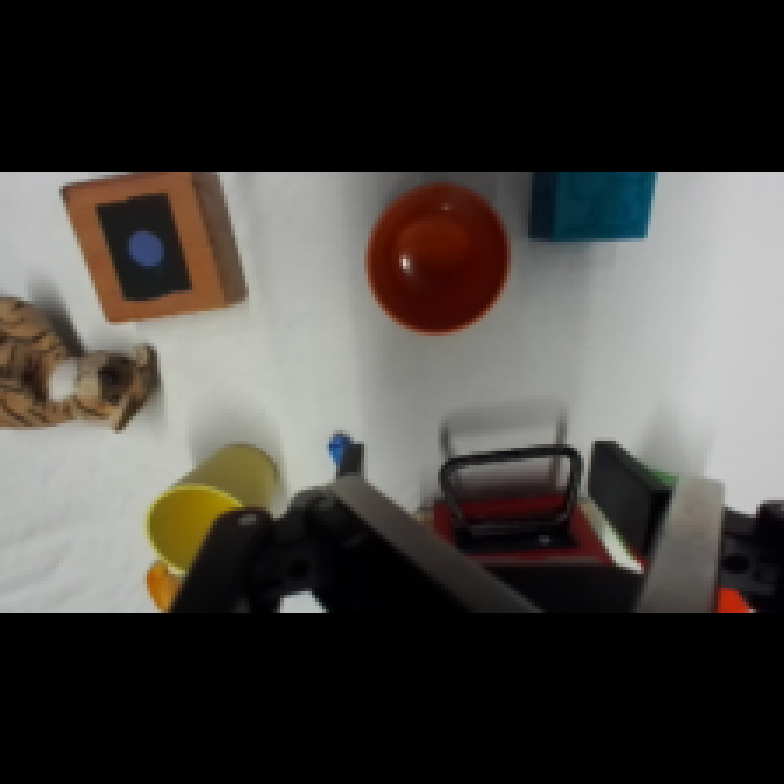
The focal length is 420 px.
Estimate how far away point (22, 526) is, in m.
0.39
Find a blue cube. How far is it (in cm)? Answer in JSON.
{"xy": [568, 204], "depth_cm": 24.0}
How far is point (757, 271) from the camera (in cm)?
29.3
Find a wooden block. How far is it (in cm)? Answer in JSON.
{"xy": [152, 243], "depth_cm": 26.6}
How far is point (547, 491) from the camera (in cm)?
35.2
